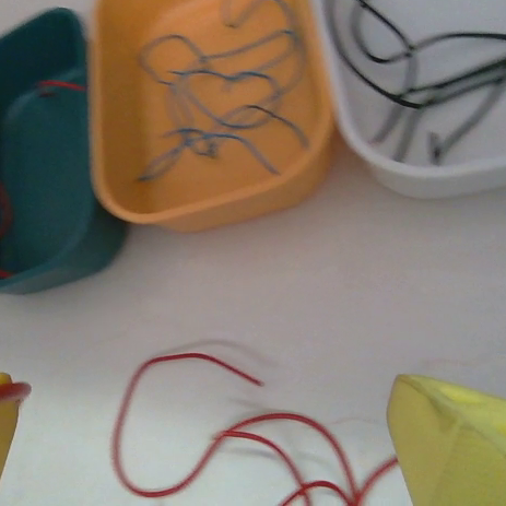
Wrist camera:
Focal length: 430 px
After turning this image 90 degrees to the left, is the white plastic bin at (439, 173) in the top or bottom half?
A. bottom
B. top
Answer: B
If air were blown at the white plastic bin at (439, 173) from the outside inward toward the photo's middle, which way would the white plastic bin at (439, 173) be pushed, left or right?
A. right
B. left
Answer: B
